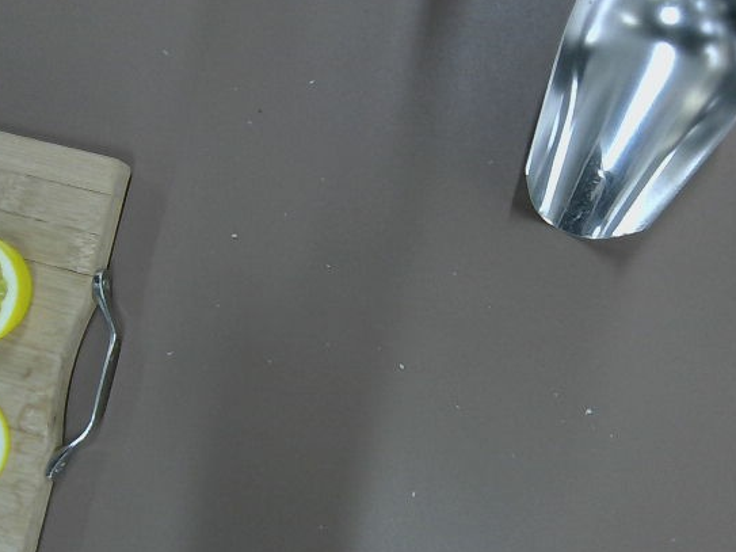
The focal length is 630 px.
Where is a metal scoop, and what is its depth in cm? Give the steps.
Position in the image: (656, 71)
Edges: (550, 76), (728, 131)
Apparent size = sqrt((728 - 550)**2 + (131 - 76)**2) = 186 px
Real size ~ 9.3 cm
Distance from the camera = focal length * real size / apparent size = 630 * 9.3 / 186 = 31.5 cm
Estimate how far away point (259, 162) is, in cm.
35.1
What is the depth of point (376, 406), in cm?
34.3
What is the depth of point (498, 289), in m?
0.34
